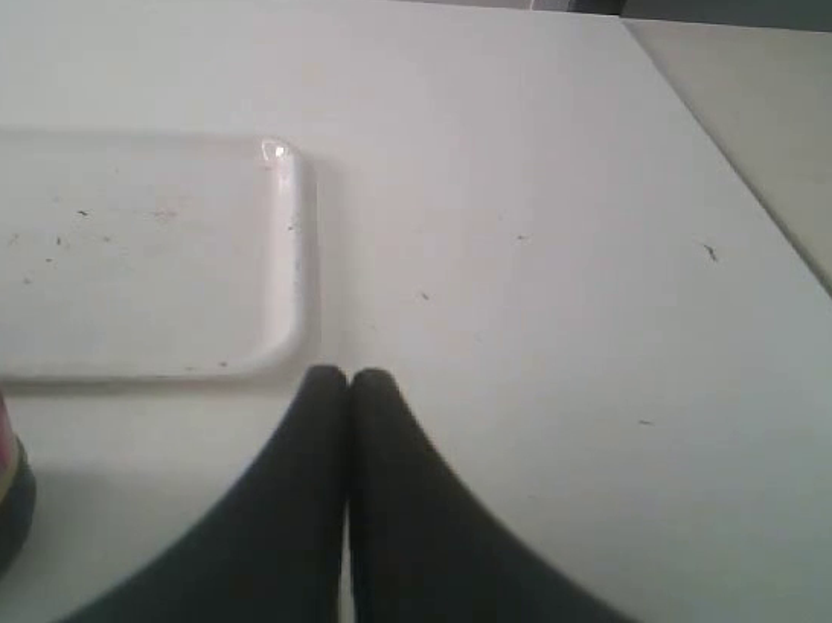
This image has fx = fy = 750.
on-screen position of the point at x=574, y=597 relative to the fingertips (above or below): Below.
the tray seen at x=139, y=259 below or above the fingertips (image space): Above.
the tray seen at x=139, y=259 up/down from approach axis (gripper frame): 7.5 cm down.
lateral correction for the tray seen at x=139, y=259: 10.1 cm to the left.
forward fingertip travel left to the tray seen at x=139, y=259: 24.7 cm.
